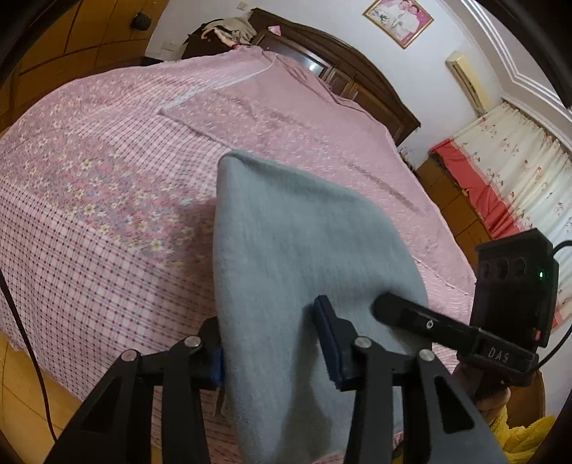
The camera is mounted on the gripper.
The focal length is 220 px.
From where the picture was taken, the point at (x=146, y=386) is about 6 cm away.
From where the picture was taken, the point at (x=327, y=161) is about 42 cm away.
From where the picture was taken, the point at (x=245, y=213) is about 14 cm away.
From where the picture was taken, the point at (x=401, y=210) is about 51 cm away.
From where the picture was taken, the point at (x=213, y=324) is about 10 cm away.
